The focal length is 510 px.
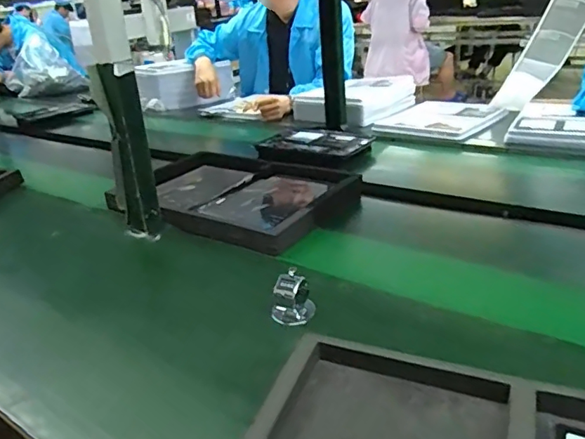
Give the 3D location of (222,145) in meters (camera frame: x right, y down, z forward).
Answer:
(-0.255, -0.265, 1.804)

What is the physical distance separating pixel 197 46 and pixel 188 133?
470 millimetres

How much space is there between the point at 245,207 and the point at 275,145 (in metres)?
0.42

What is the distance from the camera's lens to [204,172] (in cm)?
115.4

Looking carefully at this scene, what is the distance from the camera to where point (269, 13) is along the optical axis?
79.56 inches

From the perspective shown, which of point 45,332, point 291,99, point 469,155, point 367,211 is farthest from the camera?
point 291,99

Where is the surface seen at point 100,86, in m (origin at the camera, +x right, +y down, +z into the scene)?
(-0.314, -0.218, 0.805)

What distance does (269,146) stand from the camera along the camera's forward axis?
4.272ft

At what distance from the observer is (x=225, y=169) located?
45.38 inches

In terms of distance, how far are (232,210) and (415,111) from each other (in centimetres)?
95.7

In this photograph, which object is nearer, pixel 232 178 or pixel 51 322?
pixel 51 322

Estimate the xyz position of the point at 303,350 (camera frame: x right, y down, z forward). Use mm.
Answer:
(9, 137, 543)

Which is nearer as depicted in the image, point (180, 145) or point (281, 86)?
point (180, 145)

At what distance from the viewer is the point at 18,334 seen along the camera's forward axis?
0.66 meters

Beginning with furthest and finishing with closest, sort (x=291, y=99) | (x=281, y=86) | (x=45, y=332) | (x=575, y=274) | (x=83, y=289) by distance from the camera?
1. (x=281, y=86)
2. (x=291, y=99)
3. (x=575, y=274)
4. (x=83, y=289)
5. (x=45, y=332)

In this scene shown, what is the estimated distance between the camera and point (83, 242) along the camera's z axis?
0.87m

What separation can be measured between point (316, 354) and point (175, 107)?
1.63 meters

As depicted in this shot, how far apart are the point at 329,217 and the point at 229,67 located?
54.93 inches

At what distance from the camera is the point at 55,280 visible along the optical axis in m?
0.75

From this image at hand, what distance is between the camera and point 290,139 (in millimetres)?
1356

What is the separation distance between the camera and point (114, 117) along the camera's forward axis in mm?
803

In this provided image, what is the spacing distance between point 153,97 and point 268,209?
1.16m

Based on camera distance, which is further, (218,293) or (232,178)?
(232,178)
